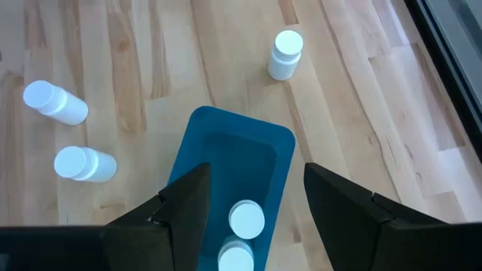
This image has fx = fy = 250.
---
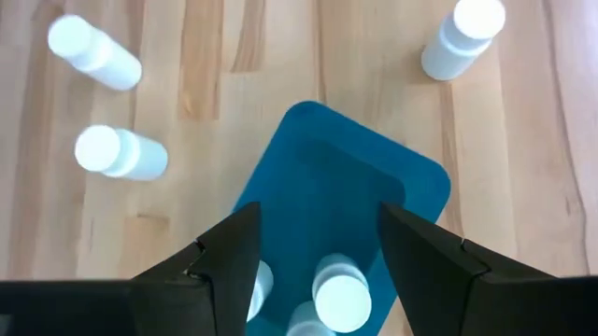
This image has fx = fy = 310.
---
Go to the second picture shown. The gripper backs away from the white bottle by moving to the right.
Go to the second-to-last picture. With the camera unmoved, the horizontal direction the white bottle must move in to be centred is right.
